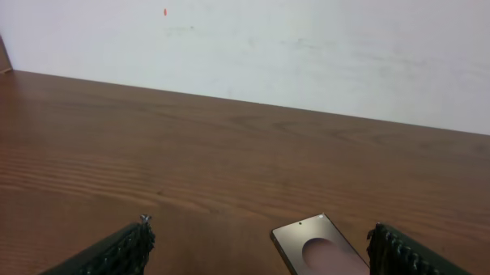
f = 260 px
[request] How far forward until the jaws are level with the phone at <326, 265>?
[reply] 11.7 centimetres
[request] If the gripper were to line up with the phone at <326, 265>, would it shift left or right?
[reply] right
